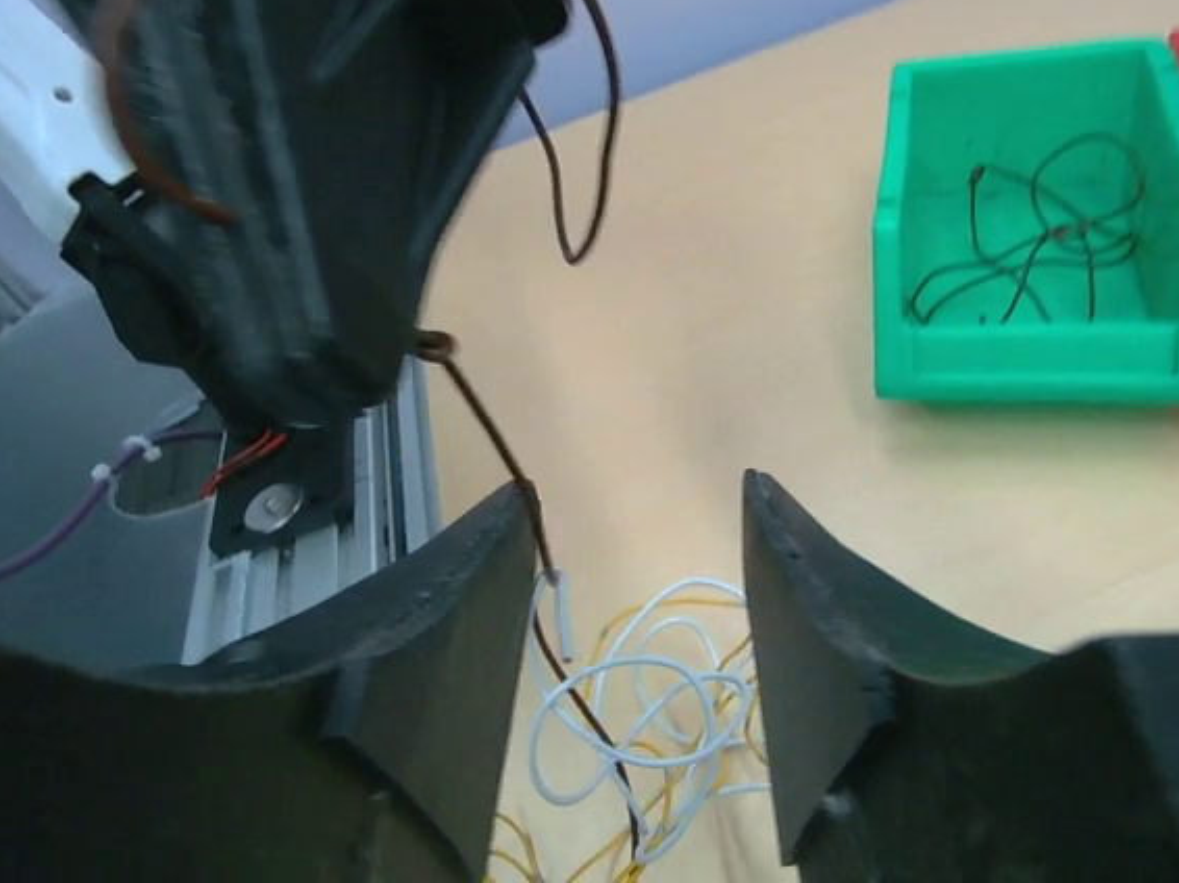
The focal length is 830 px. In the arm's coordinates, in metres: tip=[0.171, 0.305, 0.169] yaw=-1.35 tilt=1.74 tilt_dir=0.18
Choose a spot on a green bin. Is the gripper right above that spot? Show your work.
Green bin: pixel (1038, 228)
Where the gripper would land: (772, 833)
Offset right in the picture: about 0.162 m
Offset up in the picture: about 0.255 m
Picture right, in the arm's axes = (cos(yaw), sin(yaw)) = (cos(-1.35), sin(-1.35)) = (0.219, -0.976)
Picture up, in the arm's axes = (-sin(yaw), cos(yaw)) = (0.976, 0.219)
Move = offset right * picture right + offset up * picture up = 0.162 * (0.219, -0.976) + 0.255 * (0.976, 0.219) = (0.284, -0.102) m
Target = tip + move = (0.171, 0.305) + (0.284, -0.102) = (0.455, 0.203) m
Distance to move = sqrt(0.284^2 + (-0.102)^2) = 0.302 m
Lined up (within 0.02 m)? 0.302 >= 0.02, so no
